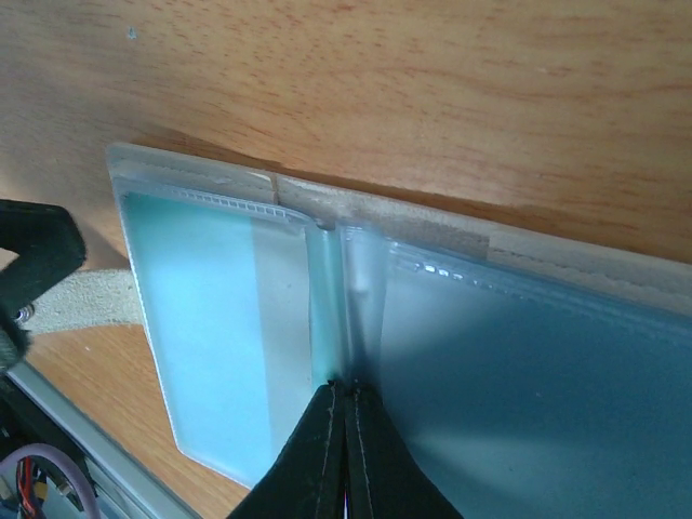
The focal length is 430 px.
- Am I right that point (421,47) is closer to the camera than point (189,45), or not?
- yes
- Nearer to camera: point (657,41), or point (330,442)? Reply in plain English.
- Point (657,41) is nearer the lens.
- camera to point (295,64) distance pls
Report lengths in centimeters. Reply in plain English.
- 7.3 cm or so.
